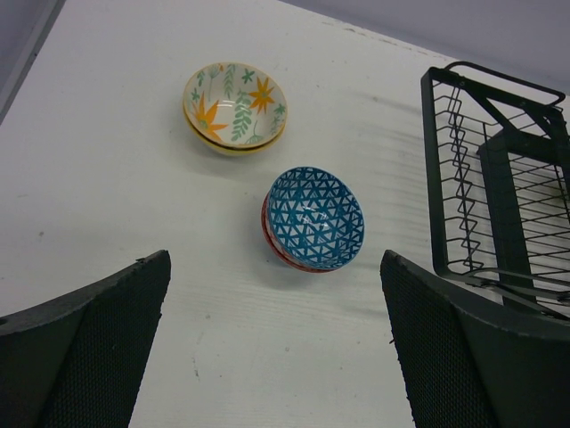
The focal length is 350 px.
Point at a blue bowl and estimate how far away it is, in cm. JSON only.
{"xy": [315, 218], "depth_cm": 42.2}
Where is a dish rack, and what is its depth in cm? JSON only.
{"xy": [497, 143], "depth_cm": 51.2}
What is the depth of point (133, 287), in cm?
11.5
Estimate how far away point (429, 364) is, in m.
0.10
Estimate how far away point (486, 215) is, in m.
0.52
